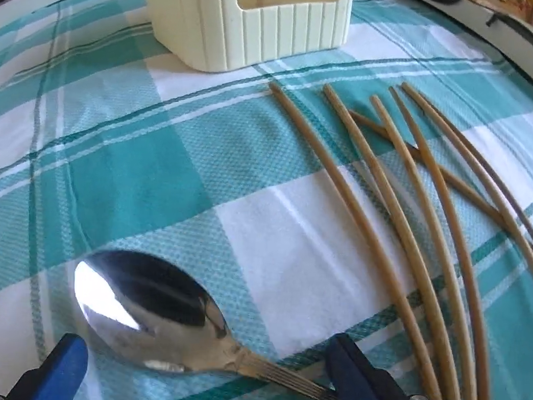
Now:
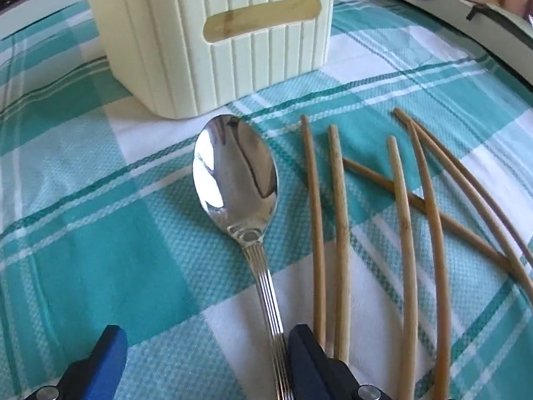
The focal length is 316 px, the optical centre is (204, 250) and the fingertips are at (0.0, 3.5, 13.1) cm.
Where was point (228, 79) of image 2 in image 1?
[256, 43]
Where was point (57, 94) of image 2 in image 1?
[101, 49]
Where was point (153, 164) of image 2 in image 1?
[185, 101]
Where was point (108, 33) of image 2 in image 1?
out of view
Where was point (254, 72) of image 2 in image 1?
[279, 40]
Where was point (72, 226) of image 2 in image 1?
[108, 142]
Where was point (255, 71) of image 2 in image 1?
[279, 39]
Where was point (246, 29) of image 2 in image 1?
[274, 3]
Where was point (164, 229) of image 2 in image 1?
[189, 147]
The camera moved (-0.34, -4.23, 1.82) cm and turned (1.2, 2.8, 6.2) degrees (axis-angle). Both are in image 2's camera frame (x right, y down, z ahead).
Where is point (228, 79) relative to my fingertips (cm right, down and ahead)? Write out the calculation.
In image 1: (256, 43)
Lens distortion: too large to triangulate
Estimated depth ≈ 17.9 cm
Right of the camera ≈ 1.6 cm
Down from the camera ≈ -10.9 cm
From the fingertips = (right, down, depth) - fingertips = (1.6, -10.9, 17.9) - (0.0, 3.5, 13.1) = (1.6, -14.4, 4.8) cm
Between the fingers? no
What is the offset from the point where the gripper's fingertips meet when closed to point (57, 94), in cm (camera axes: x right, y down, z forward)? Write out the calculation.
In image 1: (101, 49)
Lens distortion: too large to triangulate
Estimated depth ≈ 23.5 cm
Right of the camera ≈ -13.1 cm
Down from the camera ≈ -13.9 cm
From the fingertips = (right, down, depth) - fingertips = (-13.1, -13.9, 23.5) - (0.0, 3.5, 13.1) = (-13.1, -17.4, 10.4) cm
Between the fingers? no
